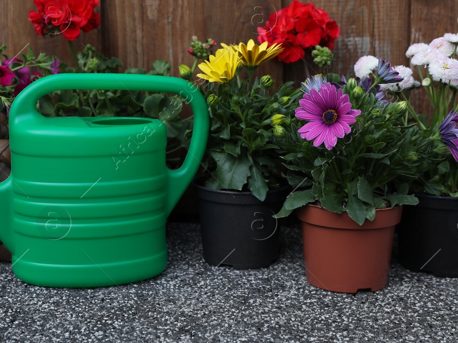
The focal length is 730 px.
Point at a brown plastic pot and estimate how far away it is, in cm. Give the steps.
Pixel: (347, 249)
Opposite edges: (303, 246), (391, 252)
Size in pixels = sqrt((391 - 303)^2 + (252 - 246)^2) = 88 px
Real size ≈ 9.8 cm
Depth = focal length * real size / size in pixels = 730 * 9.8 / 88 = 81.3 cm
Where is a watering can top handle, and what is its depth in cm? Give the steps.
Pixel: (132, 86)
Opposite edges: (41, 77), (206, 140)
Size in pixels = sqrt((206 - 41)^2 + (140 - 77)^2) = 177 px
Real size ≈ 20.0 cm
Depth = focal length * real size / size in pixels = 730 * 20.0 / 177 = 82.5 cm
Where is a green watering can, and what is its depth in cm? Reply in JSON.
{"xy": [74, 182], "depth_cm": 80.8}
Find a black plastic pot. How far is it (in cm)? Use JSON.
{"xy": [443, 236], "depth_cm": 84.7}
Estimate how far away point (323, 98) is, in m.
0.766
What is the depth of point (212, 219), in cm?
88.5
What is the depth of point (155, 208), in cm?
85.0
